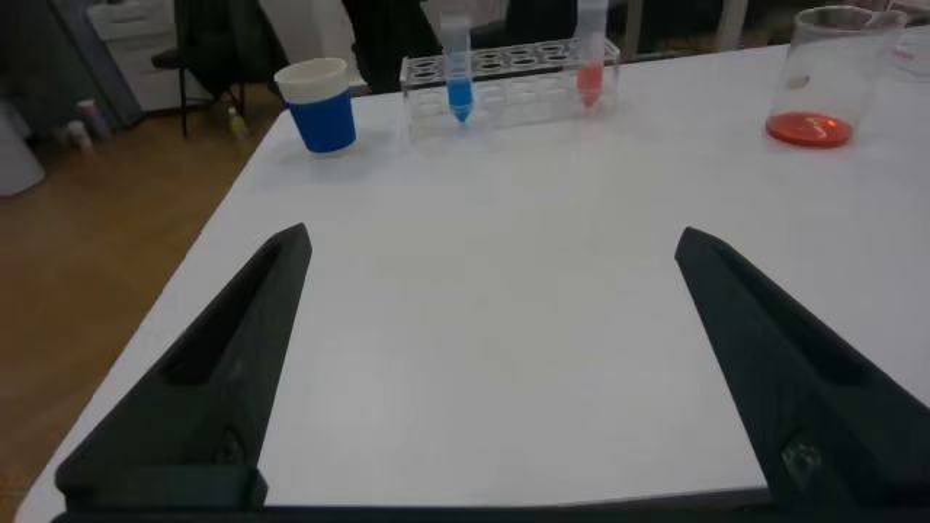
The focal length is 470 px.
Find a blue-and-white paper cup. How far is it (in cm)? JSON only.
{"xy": [311, 80], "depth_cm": 47.7}
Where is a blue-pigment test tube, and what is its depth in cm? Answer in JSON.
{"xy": [457, 23], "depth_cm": 48.3}
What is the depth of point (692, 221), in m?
0.377
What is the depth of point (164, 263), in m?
1.669
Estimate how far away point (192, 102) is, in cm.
285.1
